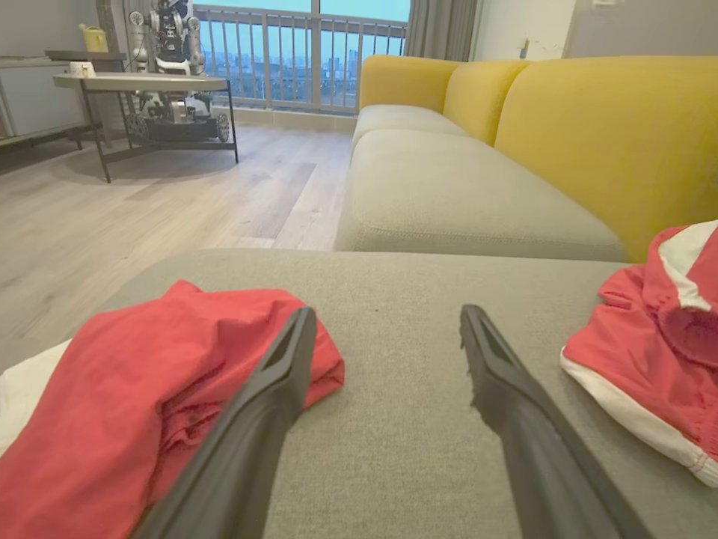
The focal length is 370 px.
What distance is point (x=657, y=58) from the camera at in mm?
695 mm
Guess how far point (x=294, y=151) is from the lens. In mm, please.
2332 mm
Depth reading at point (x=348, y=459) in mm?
225 mm
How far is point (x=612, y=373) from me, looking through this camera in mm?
237 mm
